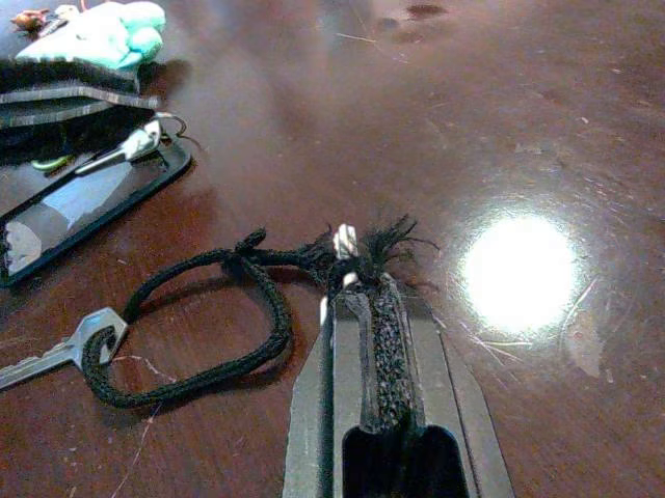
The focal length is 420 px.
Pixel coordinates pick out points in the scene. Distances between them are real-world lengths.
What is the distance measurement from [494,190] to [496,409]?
0.250ft

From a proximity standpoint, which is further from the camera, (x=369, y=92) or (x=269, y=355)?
(x=369, y=92)

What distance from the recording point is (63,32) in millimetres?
281

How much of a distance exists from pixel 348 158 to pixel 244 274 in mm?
67

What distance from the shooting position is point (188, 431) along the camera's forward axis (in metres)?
0.127

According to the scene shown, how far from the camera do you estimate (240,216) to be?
181mm

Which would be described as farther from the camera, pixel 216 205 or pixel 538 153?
pixel 216 205

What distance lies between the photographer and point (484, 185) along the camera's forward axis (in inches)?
5.97

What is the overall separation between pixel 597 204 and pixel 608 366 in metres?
0.054

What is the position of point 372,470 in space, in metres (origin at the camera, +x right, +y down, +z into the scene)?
(0.007, 0.038, 0.070)

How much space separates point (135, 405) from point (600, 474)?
128mm

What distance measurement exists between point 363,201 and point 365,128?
0.152 ft

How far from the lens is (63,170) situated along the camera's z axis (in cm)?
24.7

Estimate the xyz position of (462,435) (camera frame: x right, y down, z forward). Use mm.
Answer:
(20, 30, 64)

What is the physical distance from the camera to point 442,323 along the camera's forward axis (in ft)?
0.407

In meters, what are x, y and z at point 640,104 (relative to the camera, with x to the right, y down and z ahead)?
(0.112, -0.051, 0.153)

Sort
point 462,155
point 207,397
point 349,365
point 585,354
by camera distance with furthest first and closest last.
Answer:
1. point 462,155
2. point 207,397
3. point 585,354
4. point 349,365

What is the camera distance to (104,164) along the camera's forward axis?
240mm

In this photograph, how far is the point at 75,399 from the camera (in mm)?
147

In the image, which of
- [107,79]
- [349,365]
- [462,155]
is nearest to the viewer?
[349,365]

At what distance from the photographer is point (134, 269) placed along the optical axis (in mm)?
182

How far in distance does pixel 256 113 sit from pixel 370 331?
17.6 centimetres

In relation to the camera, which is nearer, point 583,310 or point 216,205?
point 583,310
